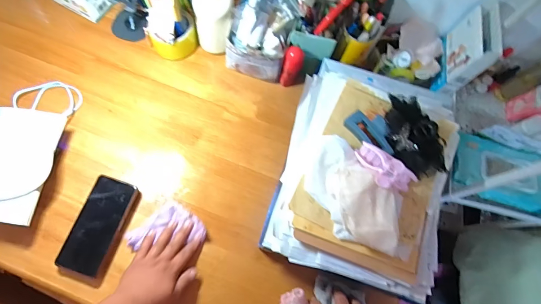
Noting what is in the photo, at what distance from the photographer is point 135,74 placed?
638 mm

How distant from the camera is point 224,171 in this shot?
605 millimetres

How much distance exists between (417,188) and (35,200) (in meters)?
0.612

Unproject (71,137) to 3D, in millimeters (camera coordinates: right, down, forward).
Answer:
(-379, -27, 582)

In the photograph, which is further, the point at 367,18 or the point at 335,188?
the point at 367,18

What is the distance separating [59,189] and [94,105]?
0.175m

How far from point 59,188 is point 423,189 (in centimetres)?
62.2

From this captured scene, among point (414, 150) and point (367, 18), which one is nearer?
point (414, 150)

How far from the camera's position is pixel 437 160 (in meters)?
0.499

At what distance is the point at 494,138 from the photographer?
611 millimetres

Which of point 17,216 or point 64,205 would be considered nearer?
point 17,216

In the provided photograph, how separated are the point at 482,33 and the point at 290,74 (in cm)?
34.2

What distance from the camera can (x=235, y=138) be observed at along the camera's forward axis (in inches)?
24.76

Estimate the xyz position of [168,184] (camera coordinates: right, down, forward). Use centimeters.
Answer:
(-19.2, 6.0, 58.2)

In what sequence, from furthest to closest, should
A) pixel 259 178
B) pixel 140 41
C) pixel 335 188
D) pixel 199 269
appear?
pixel 140 41
pixel 259 178
pixel 199 269
pixel 335 188

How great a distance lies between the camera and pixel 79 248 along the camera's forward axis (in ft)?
1.651

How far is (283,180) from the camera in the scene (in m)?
0.513

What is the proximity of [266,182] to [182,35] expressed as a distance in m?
0.334

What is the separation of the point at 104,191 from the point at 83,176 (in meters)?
0.069

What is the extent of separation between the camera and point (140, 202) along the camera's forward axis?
56.2 cm

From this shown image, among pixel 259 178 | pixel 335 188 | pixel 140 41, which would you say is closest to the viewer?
pixel 335 188

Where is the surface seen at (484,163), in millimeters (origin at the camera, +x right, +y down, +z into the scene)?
(388, 21, 608)

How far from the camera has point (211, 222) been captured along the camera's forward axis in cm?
56.9
